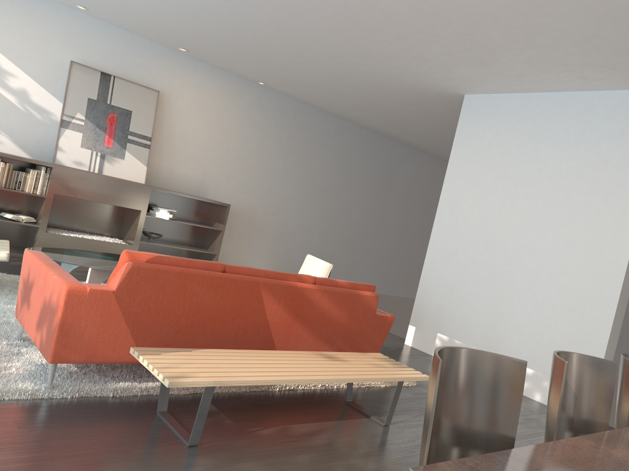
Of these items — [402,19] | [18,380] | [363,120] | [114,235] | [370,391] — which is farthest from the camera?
[363,120]

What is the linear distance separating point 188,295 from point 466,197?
13.5 ft

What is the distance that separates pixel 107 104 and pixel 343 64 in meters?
3.18

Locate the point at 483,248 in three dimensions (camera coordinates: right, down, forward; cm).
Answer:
(189, 19, 612)

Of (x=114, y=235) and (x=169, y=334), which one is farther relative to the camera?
(x=114, y=235)

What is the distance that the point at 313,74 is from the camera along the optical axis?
738 centimetres

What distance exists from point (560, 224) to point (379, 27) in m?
2.65

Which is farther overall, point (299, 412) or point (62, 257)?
point (62, 257)

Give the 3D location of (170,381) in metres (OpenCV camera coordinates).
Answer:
(-0.68, 0.71, 2.57)

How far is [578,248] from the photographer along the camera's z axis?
5321 mm

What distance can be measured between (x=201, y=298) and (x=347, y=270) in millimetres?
7611

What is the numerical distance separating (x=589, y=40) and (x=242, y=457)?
13.2 ft

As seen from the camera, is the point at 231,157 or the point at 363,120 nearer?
the point at 231,157

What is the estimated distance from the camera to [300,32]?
580cm

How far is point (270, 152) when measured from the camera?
361 inches

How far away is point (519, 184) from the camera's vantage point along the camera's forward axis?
591 centimetres

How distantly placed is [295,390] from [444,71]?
151 inches

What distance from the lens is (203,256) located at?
330 inches

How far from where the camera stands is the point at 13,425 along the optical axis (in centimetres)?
253

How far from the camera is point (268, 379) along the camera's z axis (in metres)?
2.94

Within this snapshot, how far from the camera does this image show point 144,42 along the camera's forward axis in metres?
7.58

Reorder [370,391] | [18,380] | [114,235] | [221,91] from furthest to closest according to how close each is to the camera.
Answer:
[221,91] → [114,235] → [370,391] → [18,380]

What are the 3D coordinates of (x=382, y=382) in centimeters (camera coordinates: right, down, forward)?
(58, 130, 465)
